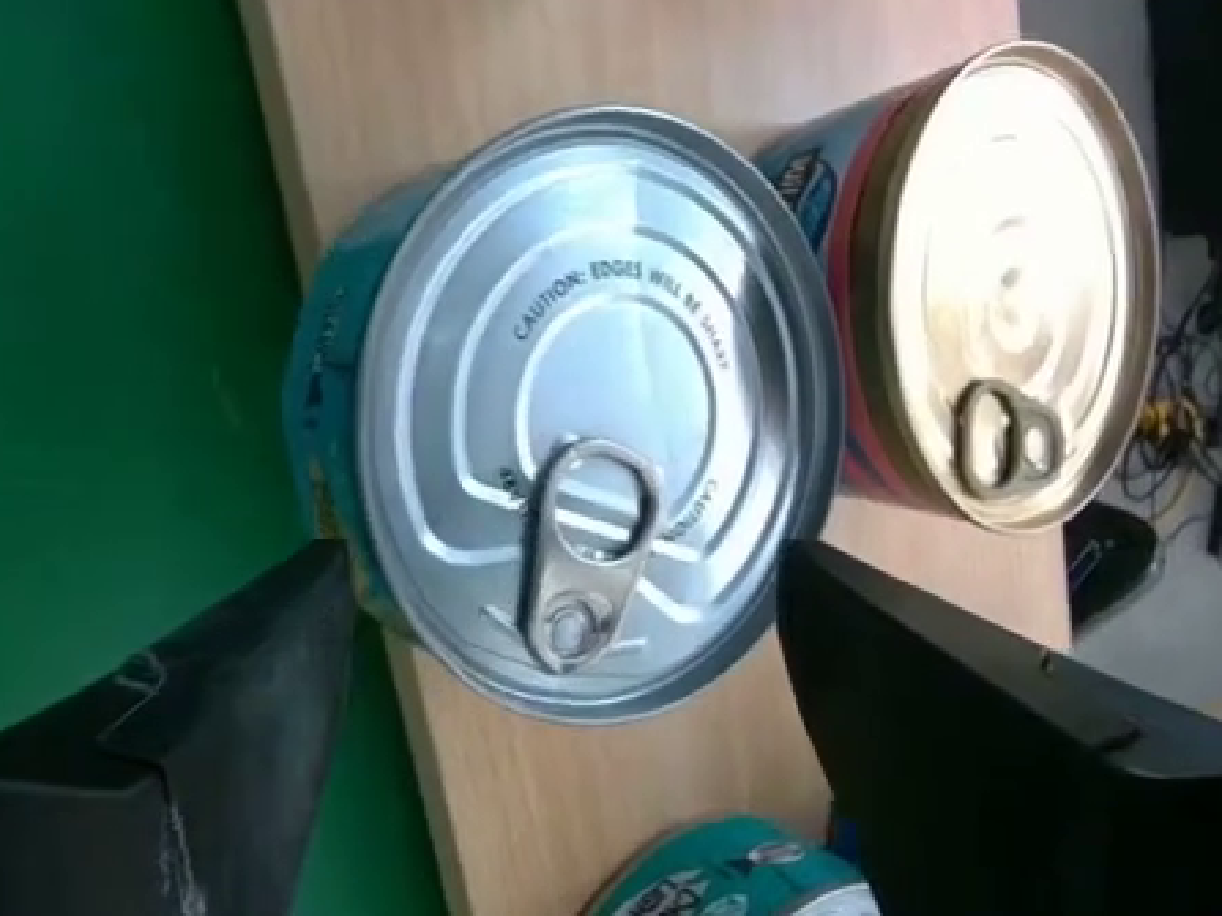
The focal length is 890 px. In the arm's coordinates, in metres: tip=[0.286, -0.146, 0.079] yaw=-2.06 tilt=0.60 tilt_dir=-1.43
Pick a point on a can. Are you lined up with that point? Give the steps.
Can: at (963, 184)
Spot straight below the gripper: (537, 569)
Gap right in the image ≈ 0.076 m
Gap up in the image ≈ 0.060 m
Image right, in the arm's axes = (cos(yaw), sin(yaw)) = (cos(-2.06), sin(-2.06)) = (-0.470, -0.883)
Image up, in the arm's axes = (-sin(yaw), cos(yaw)) = (0.883, -0.470)
Move = gap right × image right + gap up × image up = 0.076 × (-0.470, -0.883) + 0.060 × (0.883, -0.470) = (0.017, -0.095) m
New position = tip + move = (0.286, -0.146) + (0.017, -0.095) = (0.303, -0.241) m
Length of the move = √(0.017² + (-0.095)²) = 0.097 m
Lined up (within 0.02 m)? 0.097 ≥ 0.02, so no
